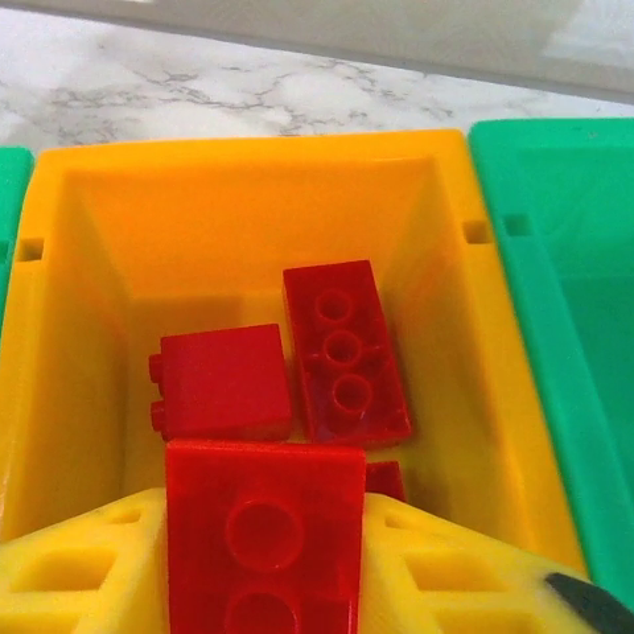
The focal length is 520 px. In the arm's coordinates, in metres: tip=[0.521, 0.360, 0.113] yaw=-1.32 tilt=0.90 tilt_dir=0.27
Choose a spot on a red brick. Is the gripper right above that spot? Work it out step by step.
Red brick: at (262, 528)
Going straight down, the gripper lands at: (263, 521)
Offset right in the image: about 0.000 m
Offset up in the image: about -0.003 m
Image right, in the arm's axes = (cos(yaw), sin(yaw)) = (cos(-1.32), sin(-1.32)) = (0.248, -0.969)
Image up, in the arm's axes = (-sin(yaw), cos(yaw)) = (0.969, 0.248)
Move = offset right * image right + offset up * image up = 0.000 * (0.248, -0.969) + (-0.003) * (0.969, 0.248) = (-0.003, -0.001) m
Goal = tip + move = (0.521, 0.360) + (-0.003, -0.001) = (0.518, 0.359) m
Length of the move = sqrt((-0.003)^2 + (-0.001)^2) = 0.003 m
Lined up (within 0.02 m)? 0.003 < 0.02, so yes
